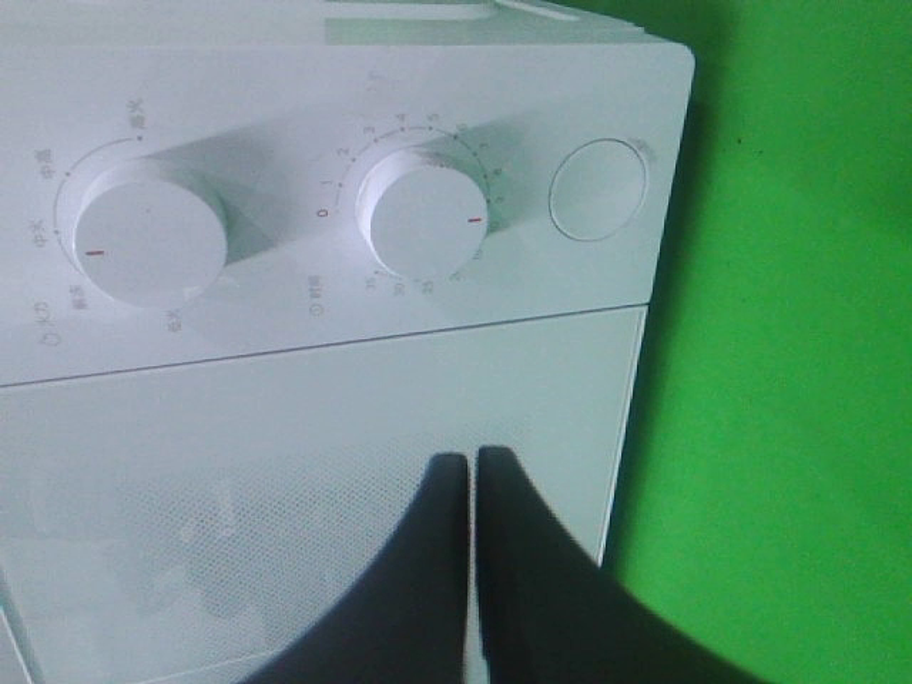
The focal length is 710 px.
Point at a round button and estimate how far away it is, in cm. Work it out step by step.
Pixel: (600, 181)
Edge pixels: (553, 219), (642, 159)
Apparent size = sqrt((642 - 553)^2 + (219 - 159)^2) = 107 px
True size ≈ 3.4 cm
Depth = focal length * true size / apparent size = 710 * 3.4 / 107 = 22.6 cm
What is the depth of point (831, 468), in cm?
20.3
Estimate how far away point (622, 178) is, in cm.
23.1
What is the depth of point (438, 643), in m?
0.066
